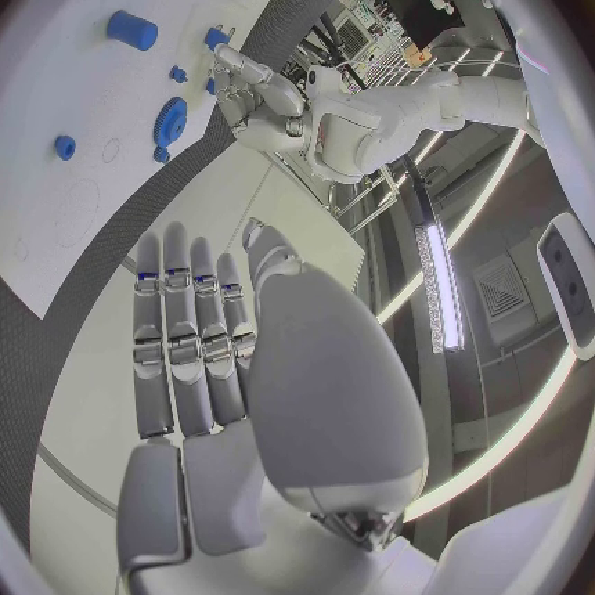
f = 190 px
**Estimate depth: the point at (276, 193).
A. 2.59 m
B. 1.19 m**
B

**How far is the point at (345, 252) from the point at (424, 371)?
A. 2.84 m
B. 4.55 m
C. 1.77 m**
C

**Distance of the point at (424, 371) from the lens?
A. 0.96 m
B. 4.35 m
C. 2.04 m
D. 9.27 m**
C

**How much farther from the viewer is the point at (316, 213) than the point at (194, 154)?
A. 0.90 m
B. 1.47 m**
A

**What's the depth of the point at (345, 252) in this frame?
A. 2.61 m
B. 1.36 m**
B

